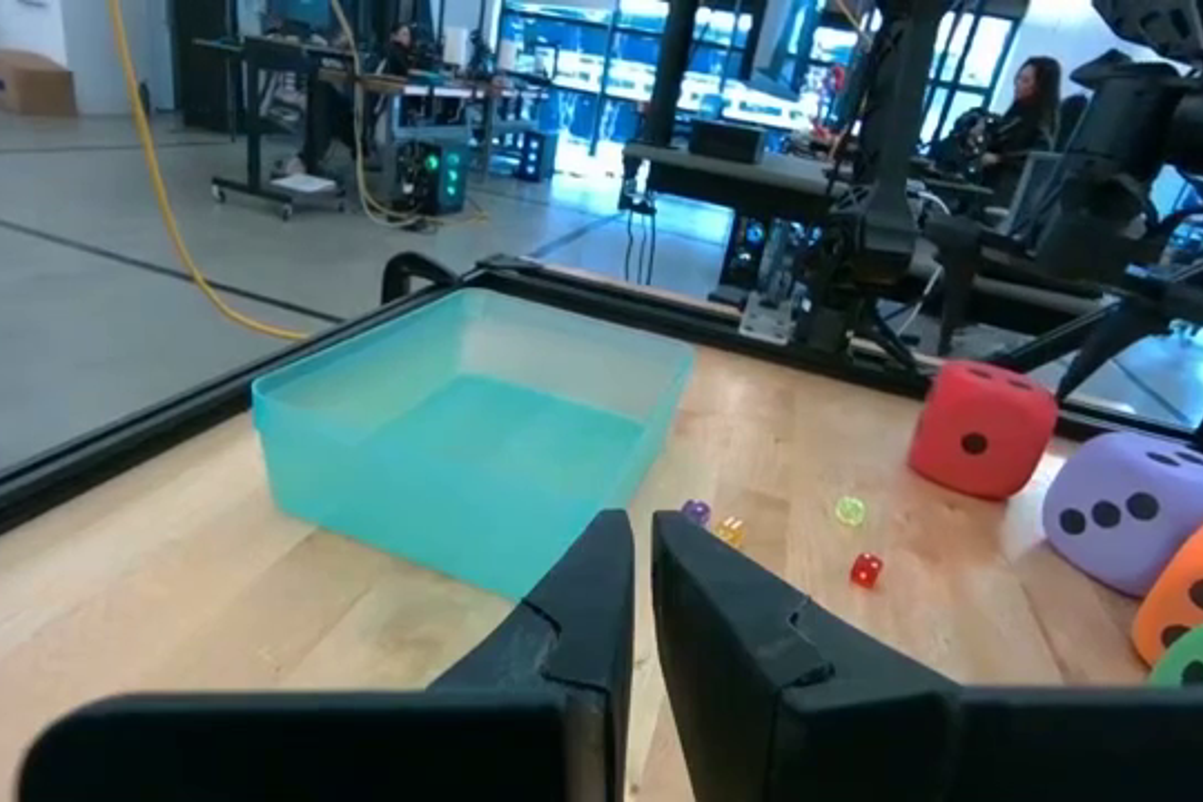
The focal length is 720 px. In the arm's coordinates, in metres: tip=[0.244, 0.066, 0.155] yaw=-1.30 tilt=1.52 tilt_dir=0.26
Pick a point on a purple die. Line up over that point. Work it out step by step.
Purple die: pixel (1139, 488)
Spot straight below the gripper: below the image
Gap right in the image ≈ 0.341 m
Gap up in the image ≈ 0.278 m
Image right, in the arm's axes = (cos(yaw), sin(yaw)) = (cos(-1.30), sin(-1.30)) = (0.267, -0.964)
Image up, in the arm's axes = (-sin(yaw), cos(yaw)) = (0.964, 0.267)
Move = gap right · image right + gap up · image up = 0.341 · (0.267, -0.964) + 0.278 · (0.964, 0.267) = (0.359, -0.254) m
Target = tip + move = (0.244, 0.066) + (0.359, -0.254) = (0.603, -0.188) m
Length of the move = √(0.359² + (-0.254)²) = 0.440 m
Lined up to begin with (within 0.02 m)? 0.440 ≥ 0.02, so no
